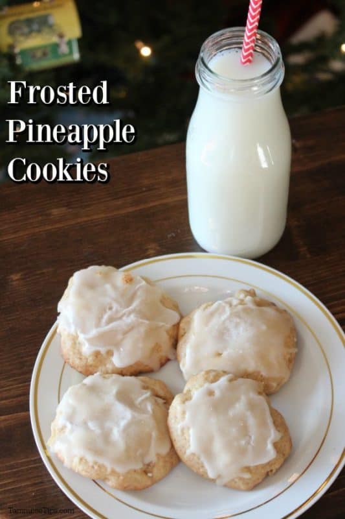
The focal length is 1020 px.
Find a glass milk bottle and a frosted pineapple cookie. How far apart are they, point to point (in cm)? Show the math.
Glass milk bottle: pixel (239, 148), depth ≈ 61.2 cm
Frosted pineapple cookie: pixel (115, 430), depth ≈ 56.7 cm
Offset in the image plane ≈ 17.7 cm
Depth offset = 61.2 - 56.7 = 4.5 cm
Straight-line distance = √(offset in the image plane² + depth offset²) = √(17.7² + 4.5²) = 18.3 cm
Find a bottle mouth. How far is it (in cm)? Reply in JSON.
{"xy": [239, 84], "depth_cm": 58.4}
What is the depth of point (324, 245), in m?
0.688
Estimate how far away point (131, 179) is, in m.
0.738
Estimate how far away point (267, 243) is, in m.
0.675
